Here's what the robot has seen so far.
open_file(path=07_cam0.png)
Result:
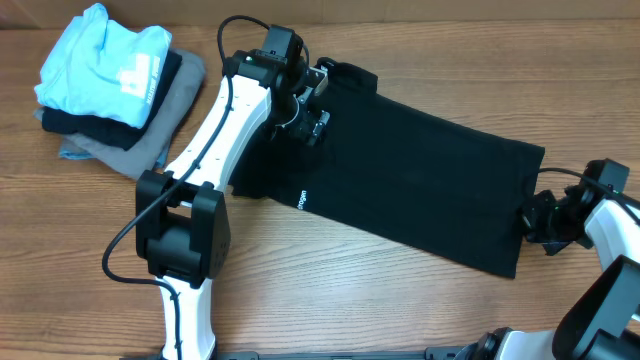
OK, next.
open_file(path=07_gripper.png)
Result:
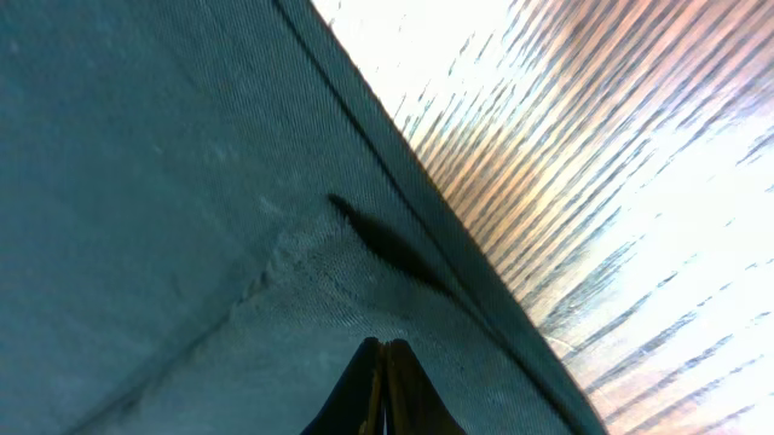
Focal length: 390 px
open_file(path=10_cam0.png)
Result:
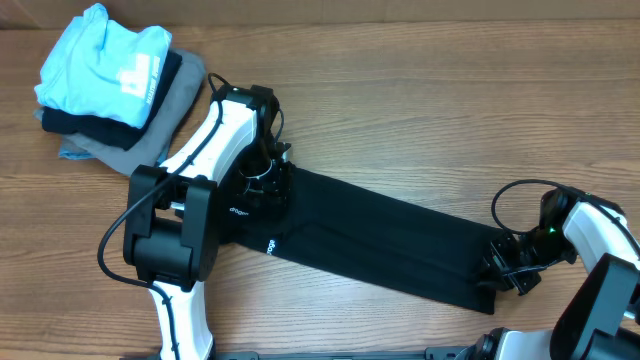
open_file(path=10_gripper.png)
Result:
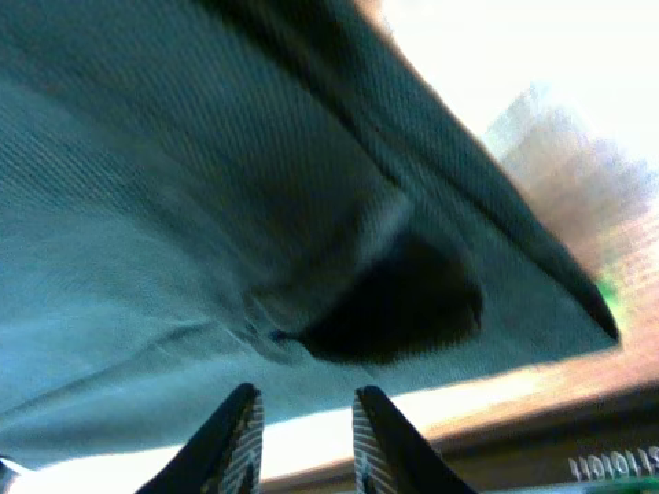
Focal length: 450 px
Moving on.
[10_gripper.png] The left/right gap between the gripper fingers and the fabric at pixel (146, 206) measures 3.4 centimetres to the left.
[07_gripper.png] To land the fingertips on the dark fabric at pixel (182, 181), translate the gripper 6.6 centimetres to the left, 2.8 centimetres up and 4.8 centimetres forward.
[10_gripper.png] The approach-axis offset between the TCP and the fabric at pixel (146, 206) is 1.8 centimetres.
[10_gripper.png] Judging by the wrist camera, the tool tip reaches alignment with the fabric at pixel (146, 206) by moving up.
